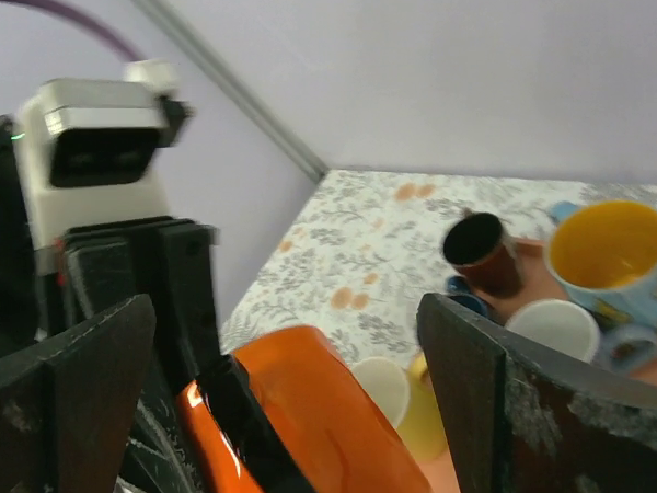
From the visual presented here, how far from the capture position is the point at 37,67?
26.88 inches

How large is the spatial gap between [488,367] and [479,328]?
1.1 centimetres

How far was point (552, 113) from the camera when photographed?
523 millimetres

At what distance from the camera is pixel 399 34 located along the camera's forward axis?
21.16 inches

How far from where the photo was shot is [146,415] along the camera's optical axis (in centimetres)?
17.4

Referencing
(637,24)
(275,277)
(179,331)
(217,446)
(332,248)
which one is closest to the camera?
(217,446)

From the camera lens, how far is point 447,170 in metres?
0.74

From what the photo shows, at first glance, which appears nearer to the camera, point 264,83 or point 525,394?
point 525,394

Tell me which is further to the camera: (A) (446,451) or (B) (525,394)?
(A) (446,451)

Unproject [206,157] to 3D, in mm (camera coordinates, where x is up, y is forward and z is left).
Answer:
(166, 864, 228)

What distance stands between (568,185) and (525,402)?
57.1 centimetres

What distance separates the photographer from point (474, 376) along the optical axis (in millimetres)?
110

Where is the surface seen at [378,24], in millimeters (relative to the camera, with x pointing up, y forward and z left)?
(252, 541, -55)

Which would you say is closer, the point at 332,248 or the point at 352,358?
the point at 352,358

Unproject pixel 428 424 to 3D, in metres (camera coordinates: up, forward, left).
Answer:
(-0.161, 0.437, -0.089)

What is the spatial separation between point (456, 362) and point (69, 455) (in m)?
0.09

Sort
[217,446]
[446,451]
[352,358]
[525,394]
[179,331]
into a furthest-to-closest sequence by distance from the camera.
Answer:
[352,358], [446,451], [179,331], [217,446], [525,394]

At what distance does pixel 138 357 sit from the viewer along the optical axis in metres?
0.13

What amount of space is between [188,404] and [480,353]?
11.6 centimetres

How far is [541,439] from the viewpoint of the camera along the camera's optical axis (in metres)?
0.08

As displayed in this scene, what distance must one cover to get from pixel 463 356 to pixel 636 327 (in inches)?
12.82

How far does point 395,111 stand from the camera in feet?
2.22

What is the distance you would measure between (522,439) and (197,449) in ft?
0.40
